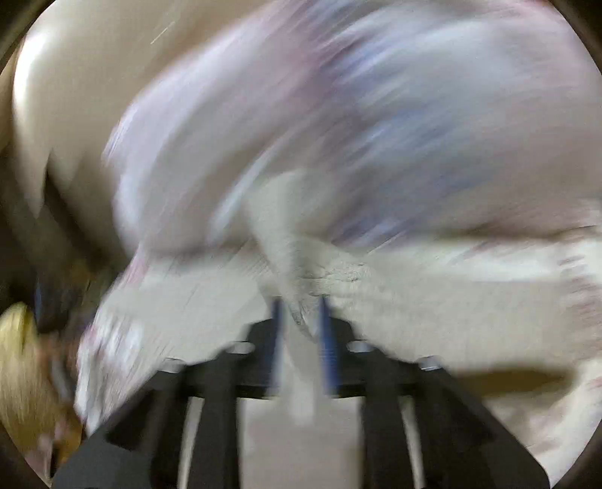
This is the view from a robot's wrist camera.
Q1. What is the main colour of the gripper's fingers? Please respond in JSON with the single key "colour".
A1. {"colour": "black"}

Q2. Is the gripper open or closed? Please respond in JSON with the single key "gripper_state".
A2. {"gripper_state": "open"}

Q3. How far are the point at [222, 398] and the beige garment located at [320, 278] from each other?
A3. ~23.9 centimetres

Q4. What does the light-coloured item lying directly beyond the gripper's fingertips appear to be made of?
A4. It appears to be made of soft fabric.

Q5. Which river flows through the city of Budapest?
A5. The Danube

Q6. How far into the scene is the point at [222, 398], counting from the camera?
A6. ~5.5 centimetres

